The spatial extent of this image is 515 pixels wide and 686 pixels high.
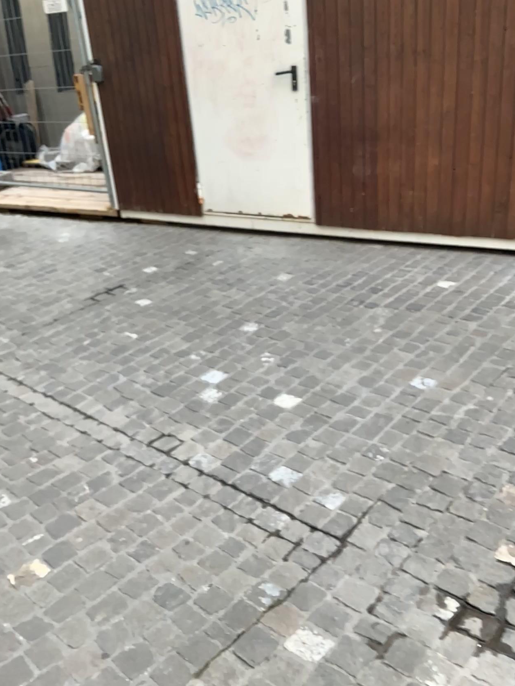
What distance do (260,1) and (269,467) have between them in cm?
338

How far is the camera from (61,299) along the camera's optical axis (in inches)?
170

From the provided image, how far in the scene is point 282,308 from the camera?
3889 mm

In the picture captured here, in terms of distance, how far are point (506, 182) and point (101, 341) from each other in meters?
2.69

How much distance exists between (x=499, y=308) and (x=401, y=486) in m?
1.69

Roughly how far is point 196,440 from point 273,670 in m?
1.15

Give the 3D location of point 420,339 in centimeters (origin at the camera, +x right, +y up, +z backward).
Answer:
(84, 2, -339)

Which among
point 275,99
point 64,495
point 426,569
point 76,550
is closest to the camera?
point 426,569

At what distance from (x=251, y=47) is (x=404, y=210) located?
5.19ft

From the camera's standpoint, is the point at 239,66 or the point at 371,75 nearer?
the point at 371,75

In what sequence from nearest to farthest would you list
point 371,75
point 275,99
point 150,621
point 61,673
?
point 61,673 → point 150,621 → point 371,75 → point 275,99

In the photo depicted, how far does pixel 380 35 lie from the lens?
4131 mm

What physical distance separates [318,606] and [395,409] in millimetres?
1108

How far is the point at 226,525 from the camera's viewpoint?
88.3 inches

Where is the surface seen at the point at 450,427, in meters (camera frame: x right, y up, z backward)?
(0.78, -0.34, -2.66)

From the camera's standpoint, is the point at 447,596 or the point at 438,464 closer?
the point at 447,596

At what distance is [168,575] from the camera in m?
2.03

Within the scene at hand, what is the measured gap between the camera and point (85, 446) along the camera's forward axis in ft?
8.99

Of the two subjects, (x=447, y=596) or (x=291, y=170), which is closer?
(x=447, y=596)

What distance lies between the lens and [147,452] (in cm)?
267

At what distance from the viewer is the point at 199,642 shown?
1.80 meters

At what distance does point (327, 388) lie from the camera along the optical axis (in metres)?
3.03

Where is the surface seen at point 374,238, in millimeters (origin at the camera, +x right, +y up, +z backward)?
(859, 775, -4814)
